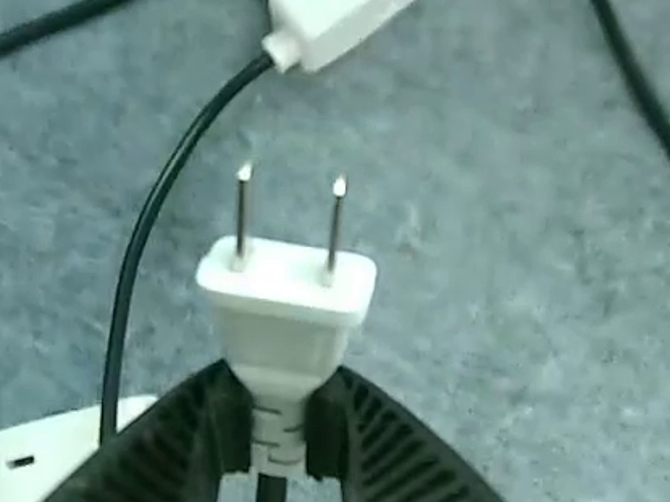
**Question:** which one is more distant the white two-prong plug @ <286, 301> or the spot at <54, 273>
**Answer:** spot at <54, 273>

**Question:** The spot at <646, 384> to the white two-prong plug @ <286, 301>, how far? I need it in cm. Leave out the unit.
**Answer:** 14.2

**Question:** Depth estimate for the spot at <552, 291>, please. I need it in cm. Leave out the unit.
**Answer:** 20.5

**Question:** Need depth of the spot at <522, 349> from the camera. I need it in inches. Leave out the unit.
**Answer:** 7.9

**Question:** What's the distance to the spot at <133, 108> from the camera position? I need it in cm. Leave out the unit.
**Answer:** 20.4

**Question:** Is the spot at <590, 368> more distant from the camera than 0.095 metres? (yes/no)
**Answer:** Yes

